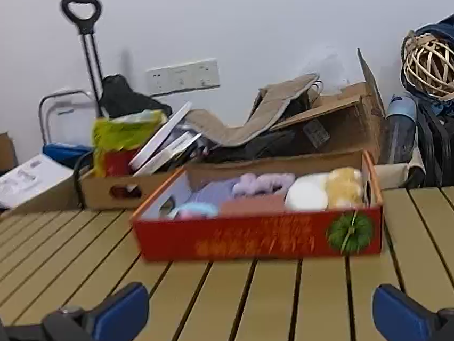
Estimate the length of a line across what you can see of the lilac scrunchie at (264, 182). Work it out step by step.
Actual span ≈ 10.0 cm
Opposite edges: (233, 186), (293, 181)
Apparent span = √((293 - 233)² + (186 - 181)²) = 60 px
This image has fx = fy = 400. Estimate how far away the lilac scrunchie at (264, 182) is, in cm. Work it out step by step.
Depth = focal length · actual span / apparent span = 400 · 10.0 / 60 = 66.7 cm
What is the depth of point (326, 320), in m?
0.386
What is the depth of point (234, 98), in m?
1.260
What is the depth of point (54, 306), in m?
0.460
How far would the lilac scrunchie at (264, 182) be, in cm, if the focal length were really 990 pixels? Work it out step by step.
Depth = focal length · actual span / apparent span = 990 · 10.0 / 60 = 165.0 cm
